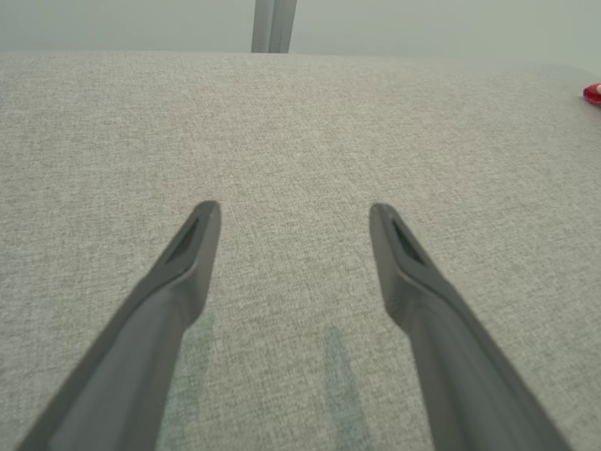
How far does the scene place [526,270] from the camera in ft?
0.590

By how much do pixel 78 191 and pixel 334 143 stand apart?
139 mm

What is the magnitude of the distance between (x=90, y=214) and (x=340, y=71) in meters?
0.249

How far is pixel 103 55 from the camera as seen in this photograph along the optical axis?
27.5 centimetres

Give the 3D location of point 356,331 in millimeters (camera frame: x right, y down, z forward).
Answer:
(21, 38, 141)

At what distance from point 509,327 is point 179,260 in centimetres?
13.9

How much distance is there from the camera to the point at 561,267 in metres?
0.187

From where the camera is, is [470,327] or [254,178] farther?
[254,178]

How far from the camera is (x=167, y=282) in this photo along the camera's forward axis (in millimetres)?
75

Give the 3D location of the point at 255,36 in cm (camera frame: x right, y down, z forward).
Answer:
(-7.5, -31.8, 59.6)

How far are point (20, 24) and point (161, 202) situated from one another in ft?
1.703

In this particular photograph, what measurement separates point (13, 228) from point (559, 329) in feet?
0.746

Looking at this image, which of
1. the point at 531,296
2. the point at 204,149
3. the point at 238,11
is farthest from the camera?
the point at 238,11

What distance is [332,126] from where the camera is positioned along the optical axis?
236 mm

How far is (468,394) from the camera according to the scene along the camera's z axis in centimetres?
6.3

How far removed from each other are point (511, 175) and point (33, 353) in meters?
0.257

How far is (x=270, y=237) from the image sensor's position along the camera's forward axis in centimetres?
16.1

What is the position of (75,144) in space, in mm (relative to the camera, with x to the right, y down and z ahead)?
(-115, -42, 180)

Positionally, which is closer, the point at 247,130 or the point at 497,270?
the point at 497,270

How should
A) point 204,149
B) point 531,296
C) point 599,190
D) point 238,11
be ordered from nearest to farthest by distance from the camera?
point 531,296
point 204,149
point 599,190
point 238,11

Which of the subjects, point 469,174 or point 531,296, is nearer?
point 531,296

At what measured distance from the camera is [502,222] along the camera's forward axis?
20.0 centimetres

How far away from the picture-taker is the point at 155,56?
28.8 centimetres
